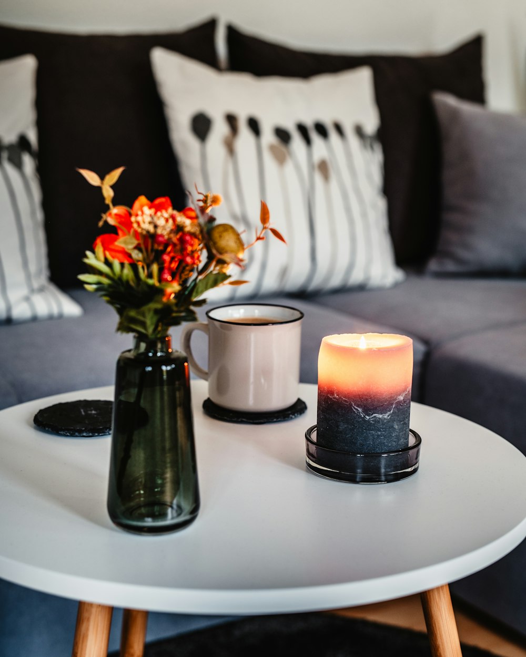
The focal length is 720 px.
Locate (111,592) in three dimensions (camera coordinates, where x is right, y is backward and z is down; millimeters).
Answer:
(-101, -483, 177)

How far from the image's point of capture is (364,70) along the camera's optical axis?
182 cm

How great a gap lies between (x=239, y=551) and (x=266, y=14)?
1861 millimetres

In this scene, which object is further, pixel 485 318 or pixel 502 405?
pixel 485 318

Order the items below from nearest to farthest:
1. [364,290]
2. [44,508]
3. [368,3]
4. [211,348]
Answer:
[44,508] → [211,348] → [364,290] → [368,3]

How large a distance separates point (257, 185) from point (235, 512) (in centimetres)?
108

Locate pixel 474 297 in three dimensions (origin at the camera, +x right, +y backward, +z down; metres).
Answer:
(0.48, -1.62, -0.07)

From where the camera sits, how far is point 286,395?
2.64 feet

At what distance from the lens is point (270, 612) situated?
48 centimetres

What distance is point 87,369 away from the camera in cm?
114

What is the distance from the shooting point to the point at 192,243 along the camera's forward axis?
53 cm

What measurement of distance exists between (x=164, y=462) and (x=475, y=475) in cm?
30

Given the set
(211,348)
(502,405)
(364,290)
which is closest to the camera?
(211,348)

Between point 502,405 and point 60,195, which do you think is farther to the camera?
point 60,195

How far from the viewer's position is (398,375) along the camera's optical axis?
2.10 feet

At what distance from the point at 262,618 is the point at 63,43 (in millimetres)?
1249

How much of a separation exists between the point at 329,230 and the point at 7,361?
2.62 feet

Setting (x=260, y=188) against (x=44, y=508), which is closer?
(x=44, y=508)

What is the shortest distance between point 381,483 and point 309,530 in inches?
4.4

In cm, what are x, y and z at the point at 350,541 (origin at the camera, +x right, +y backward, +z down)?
(7, -55, 16)

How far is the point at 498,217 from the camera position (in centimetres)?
184

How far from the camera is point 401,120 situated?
1978 millimetres

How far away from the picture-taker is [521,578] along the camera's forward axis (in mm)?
1091
